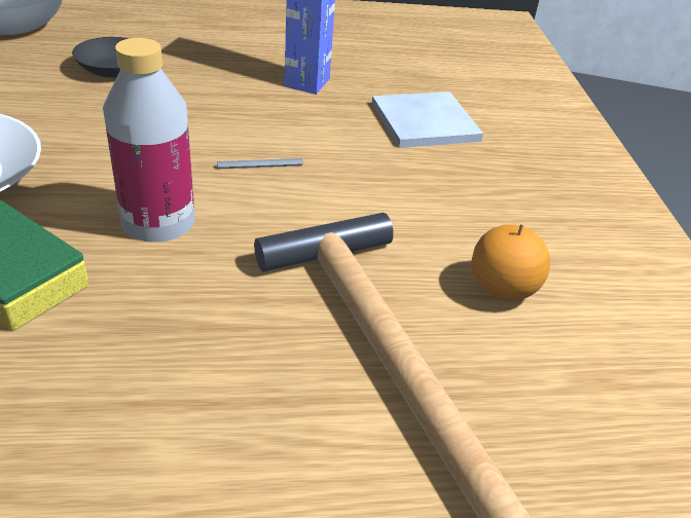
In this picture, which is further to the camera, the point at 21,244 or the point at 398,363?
the point at 21,244

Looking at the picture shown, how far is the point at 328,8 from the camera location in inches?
29.45

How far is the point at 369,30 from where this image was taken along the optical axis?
94.0cm

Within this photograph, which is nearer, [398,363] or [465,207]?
[398,363]

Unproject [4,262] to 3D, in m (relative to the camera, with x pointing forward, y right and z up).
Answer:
(0.499, -0.233, -0.002)

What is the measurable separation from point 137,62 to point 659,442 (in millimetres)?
434

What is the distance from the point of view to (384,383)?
1.575ft

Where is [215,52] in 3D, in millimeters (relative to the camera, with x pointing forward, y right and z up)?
(847, -153, 244)

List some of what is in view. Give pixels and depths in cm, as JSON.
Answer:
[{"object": "bottle", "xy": [149, 146], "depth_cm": 51.9}, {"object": "tile", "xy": [426, 119], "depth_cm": 74.6}, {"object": "sponge", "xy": [5, 263], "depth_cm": 49.8}]

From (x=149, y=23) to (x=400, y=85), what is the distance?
329 millimetres

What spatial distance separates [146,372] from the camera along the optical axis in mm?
473

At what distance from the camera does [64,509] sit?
397 millimetres

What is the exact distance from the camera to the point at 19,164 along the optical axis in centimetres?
61.9

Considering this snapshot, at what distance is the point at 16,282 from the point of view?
0.48 m

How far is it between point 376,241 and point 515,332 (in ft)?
0.44

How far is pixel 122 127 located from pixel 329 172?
0.22 metres

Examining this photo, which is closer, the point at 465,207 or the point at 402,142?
the point at 465,207

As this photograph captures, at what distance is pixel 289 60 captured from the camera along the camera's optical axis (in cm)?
77.4
